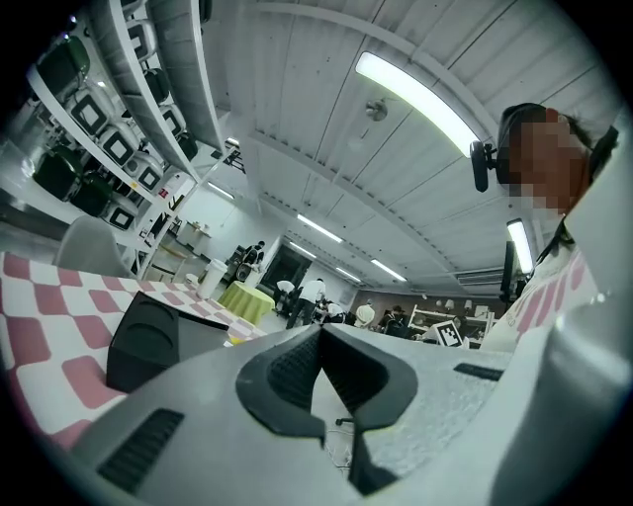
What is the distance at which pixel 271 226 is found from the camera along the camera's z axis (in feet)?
16.401

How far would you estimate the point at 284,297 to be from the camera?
4872 mm

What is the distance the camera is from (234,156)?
4.348 metres

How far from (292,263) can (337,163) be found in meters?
4.094

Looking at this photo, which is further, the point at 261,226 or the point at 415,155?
the point at 261,226

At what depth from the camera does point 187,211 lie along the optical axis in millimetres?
4300

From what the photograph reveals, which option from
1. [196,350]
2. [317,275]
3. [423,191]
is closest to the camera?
[196,350]

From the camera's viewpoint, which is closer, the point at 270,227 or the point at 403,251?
the point at 403,251

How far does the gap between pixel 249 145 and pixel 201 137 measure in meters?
1.395

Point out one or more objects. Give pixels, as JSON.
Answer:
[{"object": "black box", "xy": [148, 340]}]

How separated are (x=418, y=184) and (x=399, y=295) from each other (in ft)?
13.716

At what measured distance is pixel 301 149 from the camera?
7.512 ft

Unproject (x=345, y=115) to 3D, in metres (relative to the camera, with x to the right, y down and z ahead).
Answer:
(0.343, -1.701, 1.450)

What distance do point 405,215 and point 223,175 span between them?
5590 mm

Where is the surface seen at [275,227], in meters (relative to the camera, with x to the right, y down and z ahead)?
(-1.480, -0.841, 5.044)

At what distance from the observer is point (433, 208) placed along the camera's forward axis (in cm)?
198.8

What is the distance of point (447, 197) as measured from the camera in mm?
1687

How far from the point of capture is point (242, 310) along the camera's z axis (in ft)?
5.262
